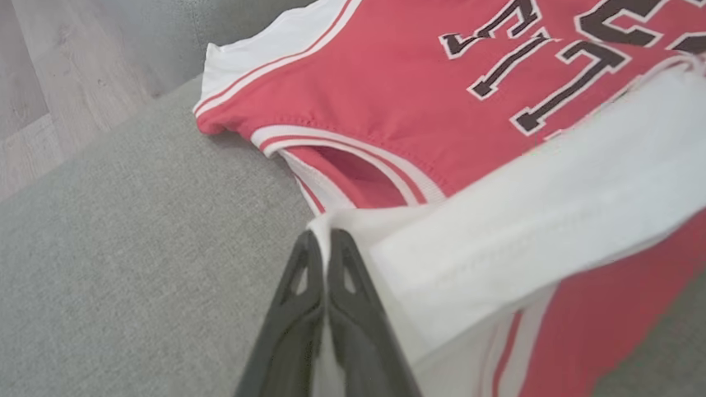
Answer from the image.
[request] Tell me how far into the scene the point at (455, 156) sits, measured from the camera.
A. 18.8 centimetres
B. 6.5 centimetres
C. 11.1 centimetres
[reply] A
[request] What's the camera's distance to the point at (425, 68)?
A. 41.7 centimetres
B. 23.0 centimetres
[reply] B
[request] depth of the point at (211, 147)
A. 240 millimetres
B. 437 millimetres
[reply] A
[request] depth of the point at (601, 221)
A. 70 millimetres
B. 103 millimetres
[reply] B
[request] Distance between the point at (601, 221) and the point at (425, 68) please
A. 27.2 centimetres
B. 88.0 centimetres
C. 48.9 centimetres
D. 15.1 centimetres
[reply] D
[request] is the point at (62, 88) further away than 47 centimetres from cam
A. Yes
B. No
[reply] A
